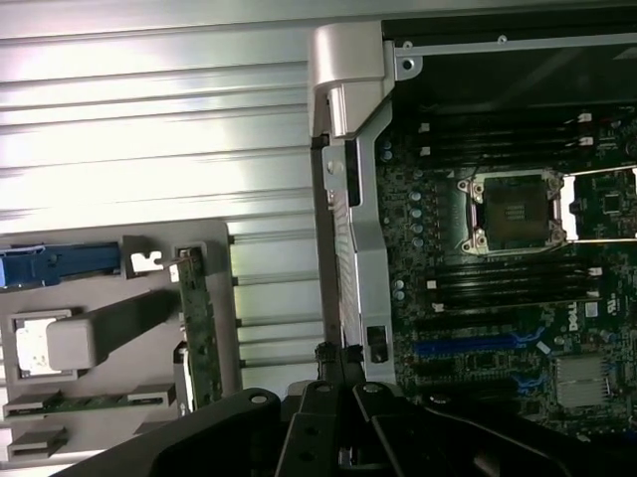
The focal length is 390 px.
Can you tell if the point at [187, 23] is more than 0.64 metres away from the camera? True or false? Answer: False.
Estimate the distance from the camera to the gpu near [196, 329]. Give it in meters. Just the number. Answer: 0.304
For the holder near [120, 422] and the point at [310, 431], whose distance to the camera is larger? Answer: holder near [120, 422]
